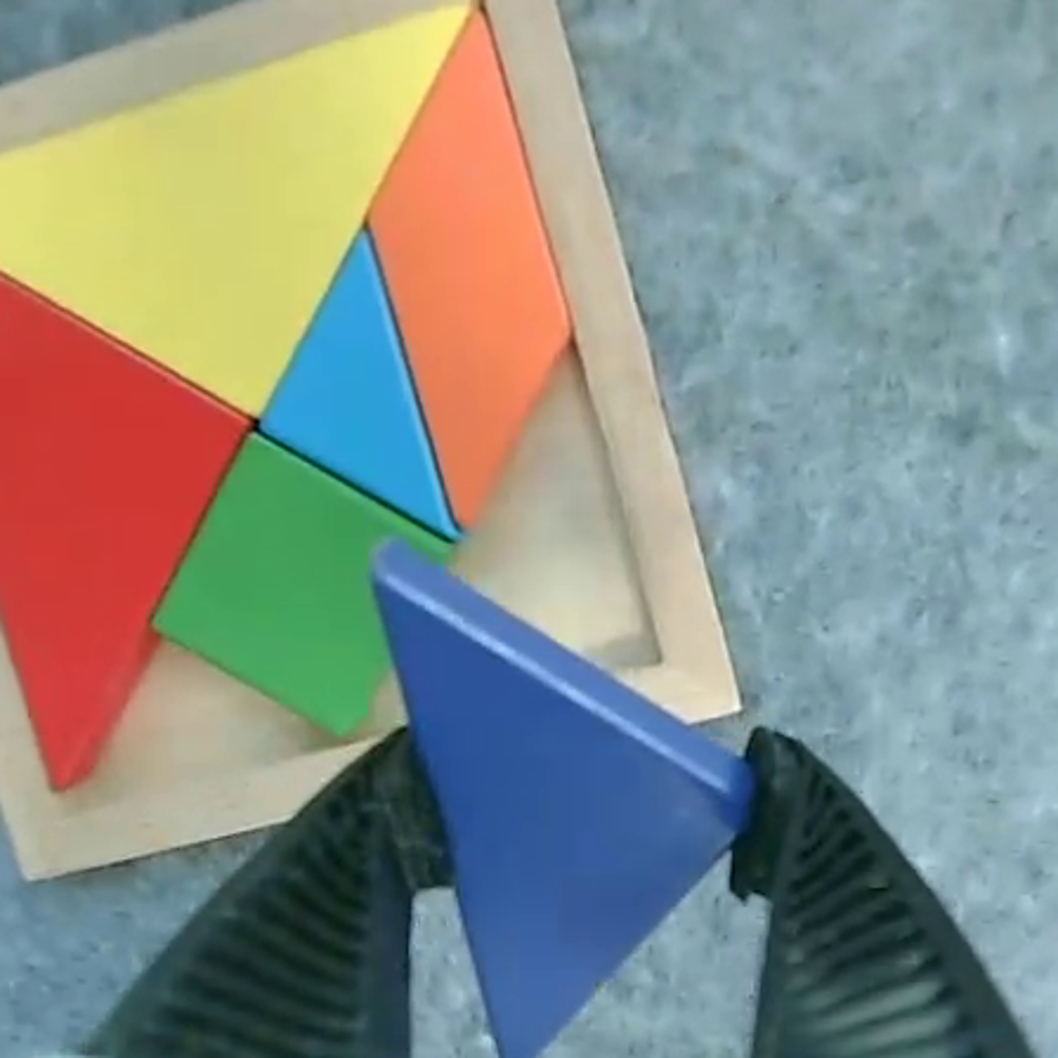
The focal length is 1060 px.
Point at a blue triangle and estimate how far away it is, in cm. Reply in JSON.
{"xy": [586, 804], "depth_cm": 11.3}
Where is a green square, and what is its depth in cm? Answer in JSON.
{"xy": [272, 601], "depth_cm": 16.4}
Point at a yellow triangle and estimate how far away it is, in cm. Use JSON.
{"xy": [194, 218], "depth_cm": 15.9}
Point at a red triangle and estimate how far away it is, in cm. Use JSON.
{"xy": [88, 459], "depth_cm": 16.4}
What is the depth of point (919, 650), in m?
0.164
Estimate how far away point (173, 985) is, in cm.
8.3
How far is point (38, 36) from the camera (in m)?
0.170
